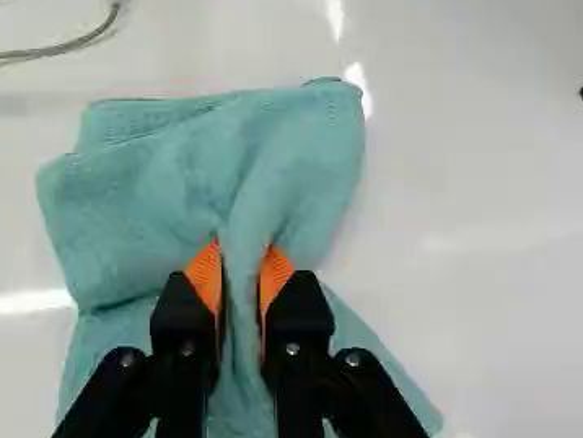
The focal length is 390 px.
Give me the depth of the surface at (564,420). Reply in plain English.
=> Roughly 8.1 inches from the viewpoint.
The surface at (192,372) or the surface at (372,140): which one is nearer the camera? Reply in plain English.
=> The surface at (192,372) is nearer the lens.
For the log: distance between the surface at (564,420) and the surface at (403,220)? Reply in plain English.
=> roughly 4.6 inches
